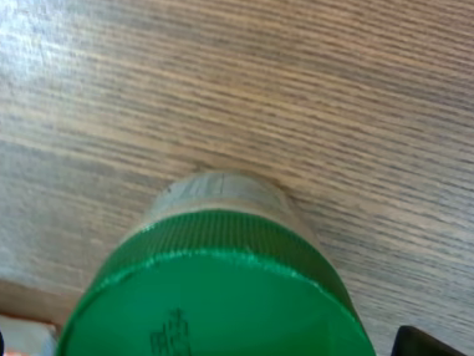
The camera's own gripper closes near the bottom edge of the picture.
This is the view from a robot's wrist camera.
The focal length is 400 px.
alignment offset from the gripper axis to the green-lidded jar (centimeters; count right and up as positive) = 0.4, 1.8
